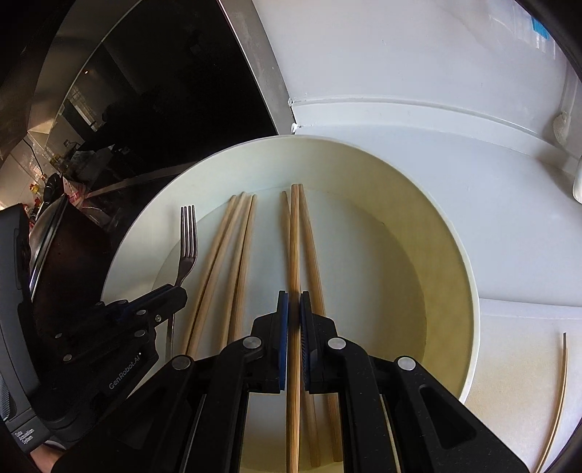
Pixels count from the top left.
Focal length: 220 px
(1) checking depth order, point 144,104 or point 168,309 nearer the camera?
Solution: point 168,309
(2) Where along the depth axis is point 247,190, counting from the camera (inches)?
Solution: 8.9 inches
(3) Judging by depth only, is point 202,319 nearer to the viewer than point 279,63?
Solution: yes
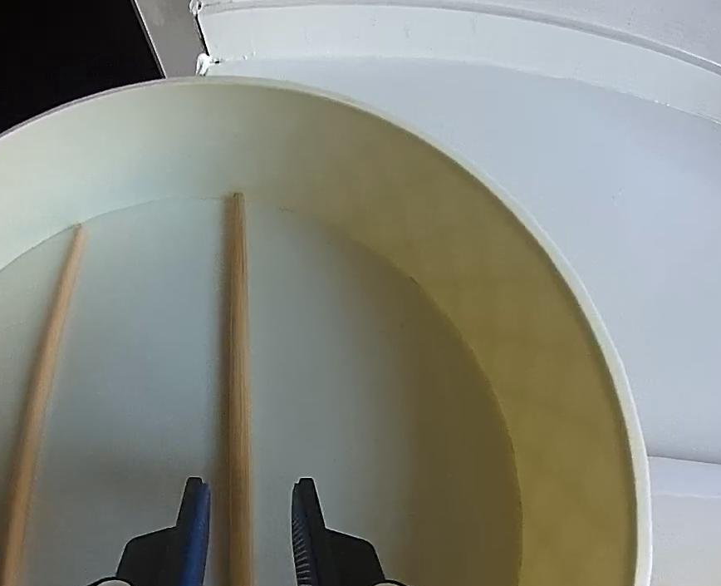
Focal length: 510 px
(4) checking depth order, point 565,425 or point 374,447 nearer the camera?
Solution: point 565,425
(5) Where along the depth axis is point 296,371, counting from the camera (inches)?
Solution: 6.5 inches
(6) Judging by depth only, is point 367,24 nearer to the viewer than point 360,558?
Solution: no
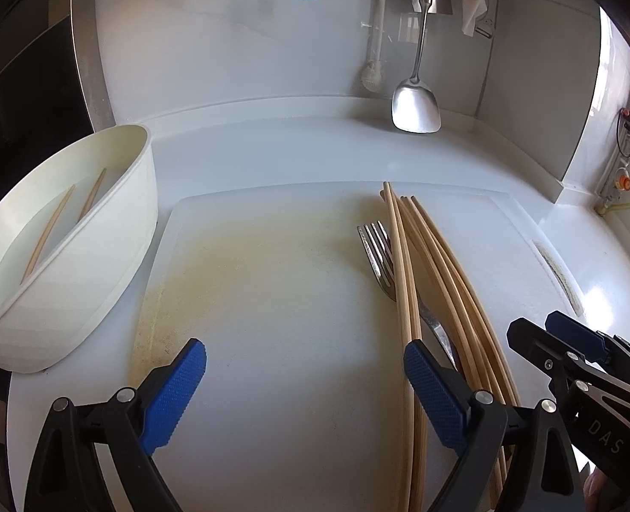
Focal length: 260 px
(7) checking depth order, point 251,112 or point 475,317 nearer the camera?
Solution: point 475,317
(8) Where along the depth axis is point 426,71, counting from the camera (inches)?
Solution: 15.1 inches
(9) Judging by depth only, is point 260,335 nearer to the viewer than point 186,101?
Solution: yes
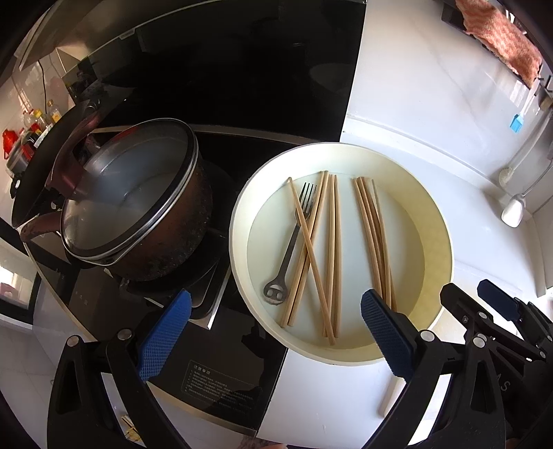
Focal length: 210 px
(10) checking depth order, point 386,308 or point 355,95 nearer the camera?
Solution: point 386,308
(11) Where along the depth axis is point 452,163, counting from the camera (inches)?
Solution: 14.0 inches
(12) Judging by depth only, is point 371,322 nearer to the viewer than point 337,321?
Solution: yes
